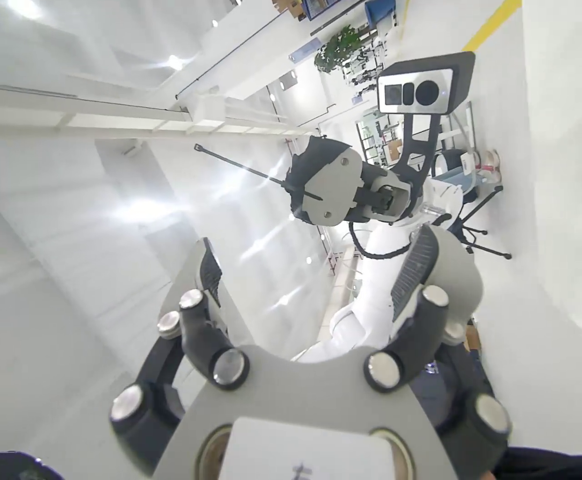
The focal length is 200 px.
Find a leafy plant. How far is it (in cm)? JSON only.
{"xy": [346, 40], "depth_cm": 456.1}
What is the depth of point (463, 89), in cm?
15.6
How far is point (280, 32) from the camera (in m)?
4.23
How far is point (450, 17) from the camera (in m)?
2.02
